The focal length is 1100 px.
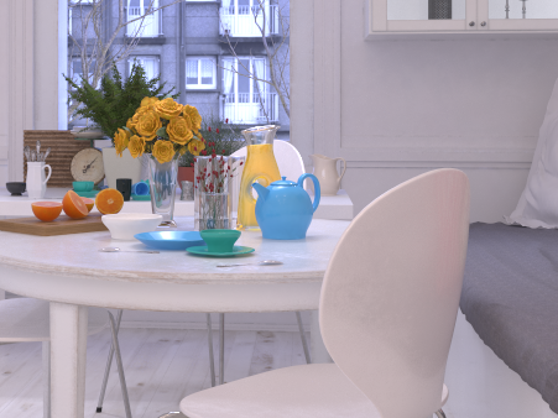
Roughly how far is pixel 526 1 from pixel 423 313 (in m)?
2.81

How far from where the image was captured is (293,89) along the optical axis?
15.6 feet

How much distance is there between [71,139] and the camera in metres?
4.45

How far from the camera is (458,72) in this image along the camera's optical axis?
469cm

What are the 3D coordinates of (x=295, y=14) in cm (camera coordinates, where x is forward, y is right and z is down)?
(472, 7, -84)

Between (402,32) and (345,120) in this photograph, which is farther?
(345,120)

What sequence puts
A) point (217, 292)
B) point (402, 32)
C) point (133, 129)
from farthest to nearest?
point (402, 32) > point (133, 129) > point (217, 292)

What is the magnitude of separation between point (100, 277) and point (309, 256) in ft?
1.51

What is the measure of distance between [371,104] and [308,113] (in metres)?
0.27

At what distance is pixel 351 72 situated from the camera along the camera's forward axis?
470cm

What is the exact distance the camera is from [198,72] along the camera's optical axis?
8.04m

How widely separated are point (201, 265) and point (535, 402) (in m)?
0.72

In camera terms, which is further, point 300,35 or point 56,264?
point 300,35

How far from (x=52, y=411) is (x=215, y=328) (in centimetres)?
253

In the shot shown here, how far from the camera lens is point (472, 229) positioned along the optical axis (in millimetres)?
4301

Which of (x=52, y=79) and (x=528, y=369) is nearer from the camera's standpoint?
(x=528, y=369)

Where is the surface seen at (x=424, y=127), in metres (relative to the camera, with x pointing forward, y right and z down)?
(4.72, 0.62, -0.35)

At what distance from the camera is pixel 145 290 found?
2.11 m

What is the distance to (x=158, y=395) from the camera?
3655 mm

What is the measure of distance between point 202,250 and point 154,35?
590cm

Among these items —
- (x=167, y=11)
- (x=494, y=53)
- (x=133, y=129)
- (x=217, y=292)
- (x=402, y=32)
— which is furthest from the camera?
(x=167, y=11)

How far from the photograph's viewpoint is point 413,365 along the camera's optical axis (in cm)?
174

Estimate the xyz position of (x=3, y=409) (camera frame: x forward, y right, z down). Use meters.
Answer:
(3.43, -0.86, 0.63)
